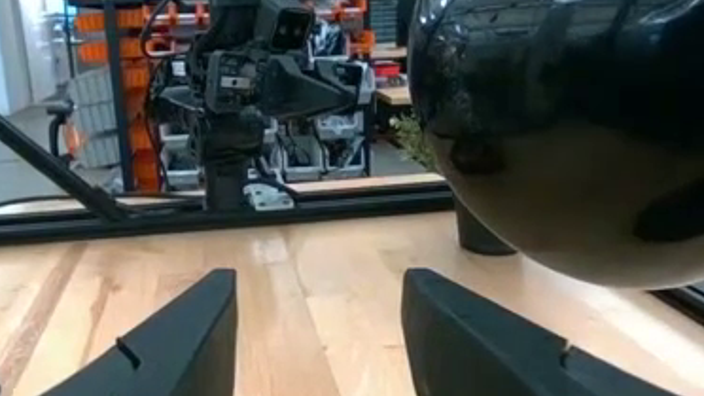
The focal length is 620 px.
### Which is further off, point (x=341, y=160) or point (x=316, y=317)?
point (x=341, y=160)

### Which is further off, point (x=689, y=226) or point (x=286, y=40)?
point (x=286, y=40)

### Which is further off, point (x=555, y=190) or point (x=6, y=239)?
point (x=6, y=239)

